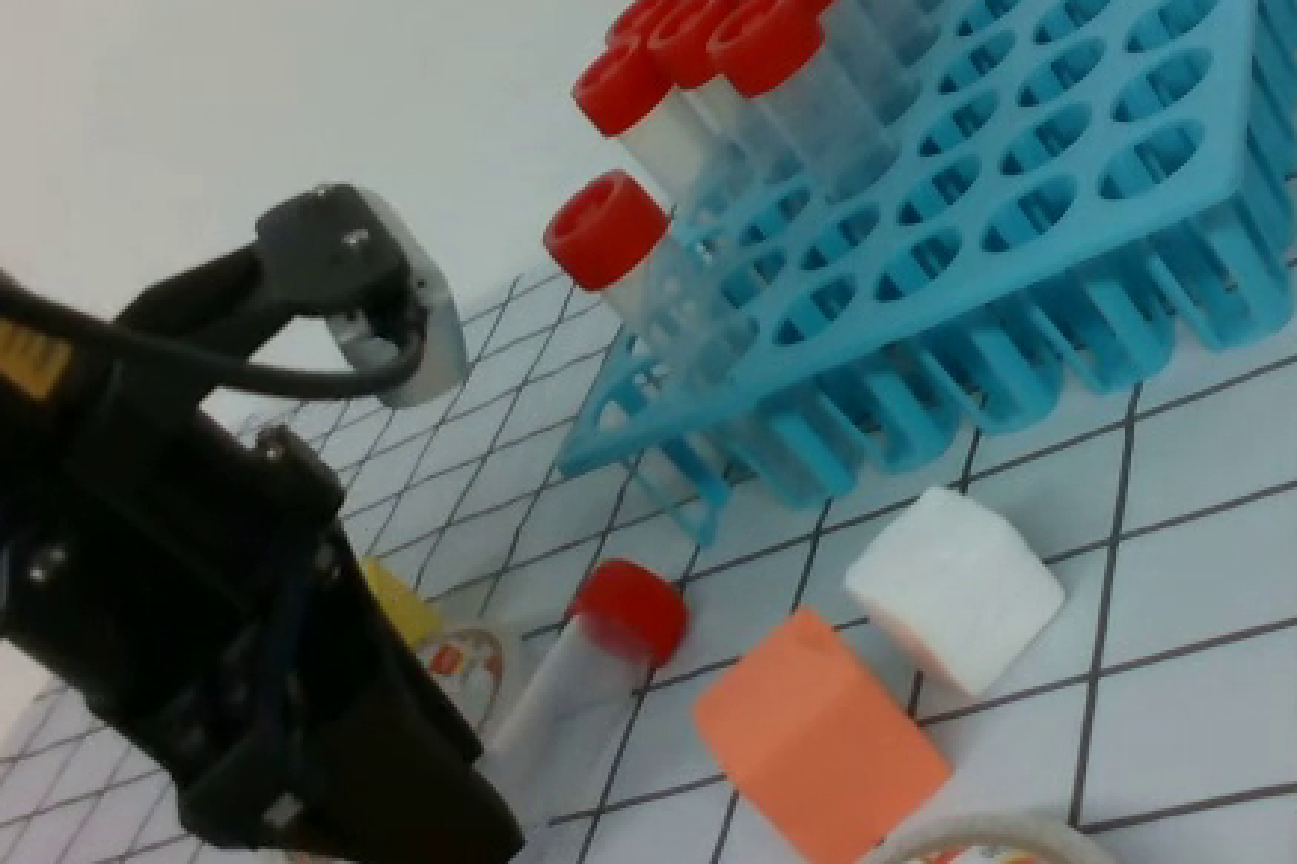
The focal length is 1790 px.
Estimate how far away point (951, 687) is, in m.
0.411
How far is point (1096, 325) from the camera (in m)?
0.452
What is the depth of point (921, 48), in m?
0.554
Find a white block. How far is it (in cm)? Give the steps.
Location: (951, 580)
Edges: (892, 525), (1023, 649)
Apparent size = sqrt((1023 - 892)^2 + (649 - 525)^2) = 180 px
Physical size ≈ 4.1 cm
Distance from the camera = focal length * physical size / apparent size = 1790 * 4.1 / 180 = 40.8 cm
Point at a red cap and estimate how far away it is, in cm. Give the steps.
Location: (606, 227)
Edges: (566, 268), (644, 191)
Apparent size = sqrt((644 - 566)^2 + (268 - 191)^2) = 110 px
Physical size ≈ 2.8 cm
Distance from the camera = focal length * physical size / apparent size = 1790 * 2.8 / 110 = 45.6 cm
